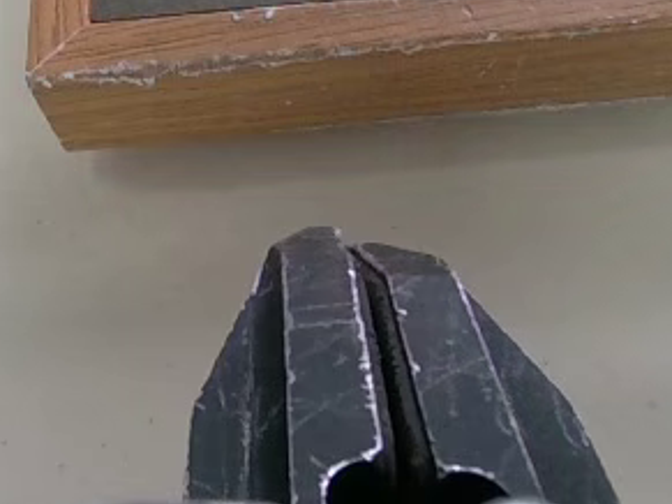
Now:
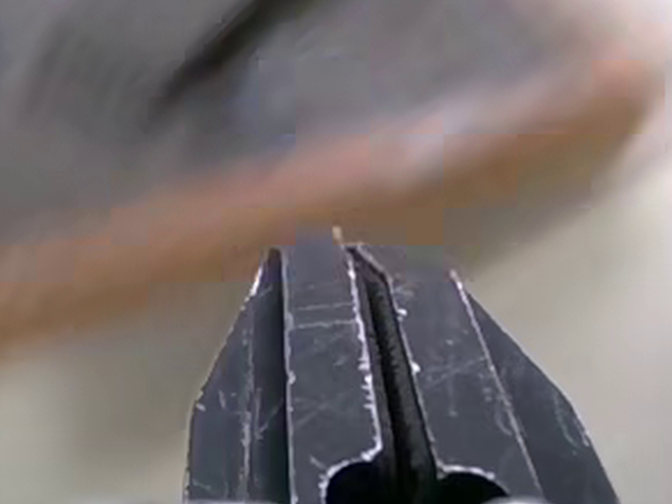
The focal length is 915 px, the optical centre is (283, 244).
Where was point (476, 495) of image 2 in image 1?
on the gripper
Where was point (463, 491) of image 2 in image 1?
on the gripper
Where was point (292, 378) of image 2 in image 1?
on the gripper
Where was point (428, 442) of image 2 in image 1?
on the gripper
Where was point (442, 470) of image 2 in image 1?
on the gripper
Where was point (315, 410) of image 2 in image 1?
on the gripper
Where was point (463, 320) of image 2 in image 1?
on the gripper
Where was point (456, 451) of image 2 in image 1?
on the gripper
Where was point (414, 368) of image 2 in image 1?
on the gripper
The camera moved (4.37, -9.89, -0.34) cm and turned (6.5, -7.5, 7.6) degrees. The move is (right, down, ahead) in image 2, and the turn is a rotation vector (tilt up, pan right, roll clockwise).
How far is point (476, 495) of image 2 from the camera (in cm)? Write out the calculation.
Same point in image 1: it moves with the camera, so can't triangulate
Depth ≈ 6.3 cm
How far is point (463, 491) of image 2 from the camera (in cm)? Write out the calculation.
Same point in image 1: it moves with the camera, so can't triangulate
Depth ≈ 6.3 cm
